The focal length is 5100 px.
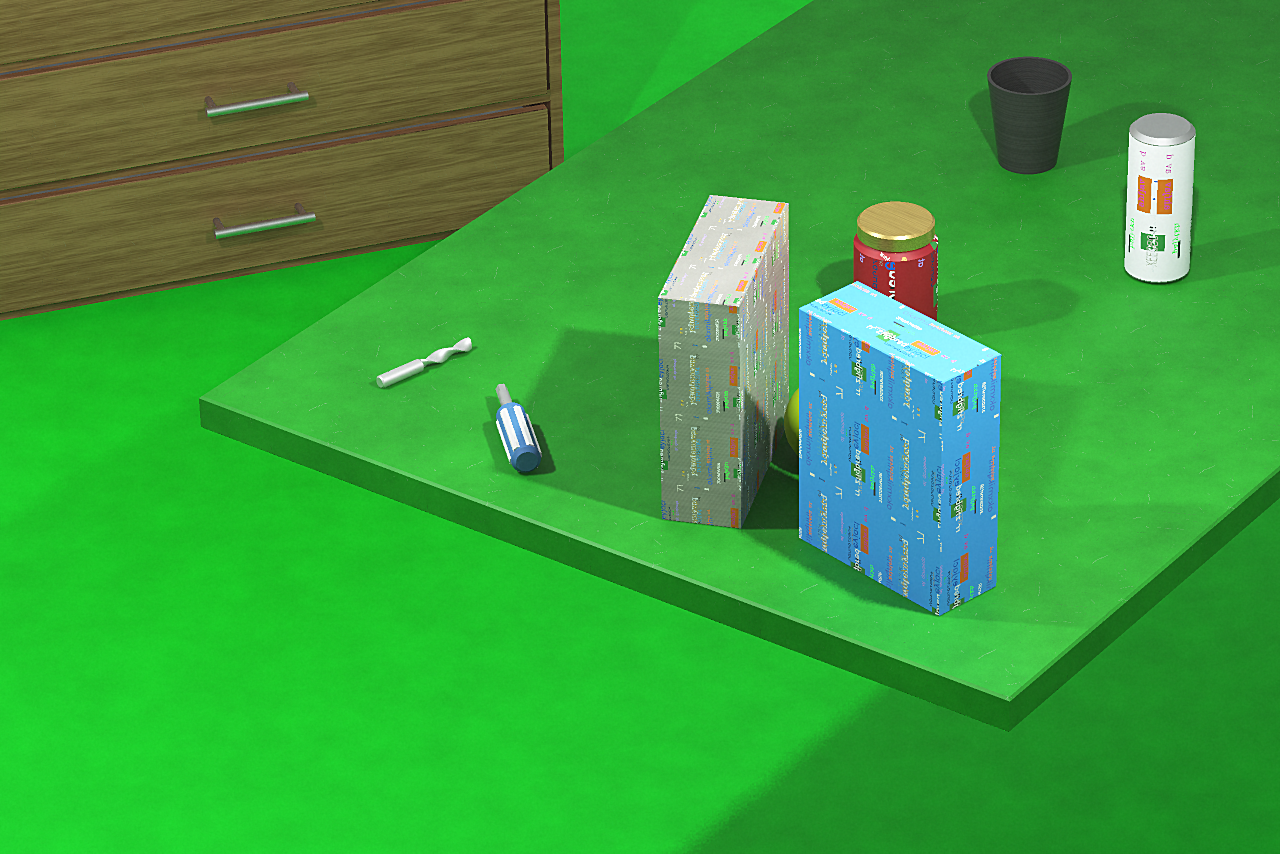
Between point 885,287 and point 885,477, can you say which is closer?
point 885,477

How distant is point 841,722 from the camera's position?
4898 millimetres

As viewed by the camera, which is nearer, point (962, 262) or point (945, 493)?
point (945, 493)

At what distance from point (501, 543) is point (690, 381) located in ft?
4.661

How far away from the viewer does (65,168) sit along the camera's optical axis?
552.3 cm

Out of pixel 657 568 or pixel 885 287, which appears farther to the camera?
pixel 885 287

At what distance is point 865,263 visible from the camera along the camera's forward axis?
13.271ft

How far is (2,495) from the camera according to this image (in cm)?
528.4

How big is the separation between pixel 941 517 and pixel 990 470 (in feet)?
0.175

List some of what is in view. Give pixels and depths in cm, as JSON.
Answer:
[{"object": "can", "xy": [1159, 198], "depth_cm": 410.9}, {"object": "cup", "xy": [1028, 112], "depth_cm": 428.2}]

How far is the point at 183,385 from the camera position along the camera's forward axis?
5.473 meters

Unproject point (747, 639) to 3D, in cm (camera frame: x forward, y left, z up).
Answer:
(502.6, -10.6, -21.0)

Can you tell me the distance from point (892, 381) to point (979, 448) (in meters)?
0.081

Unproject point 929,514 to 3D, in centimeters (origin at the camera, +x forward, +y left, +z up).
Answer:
(369.7, -21.0, -6.3)

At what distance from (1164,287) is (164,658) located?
50.82 inches

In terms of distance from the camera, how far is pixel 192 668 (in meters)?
4.998

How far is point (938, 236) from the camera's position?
13.879ft

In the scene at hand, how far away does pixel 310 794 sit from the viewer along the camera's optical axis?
480.9 centimetres
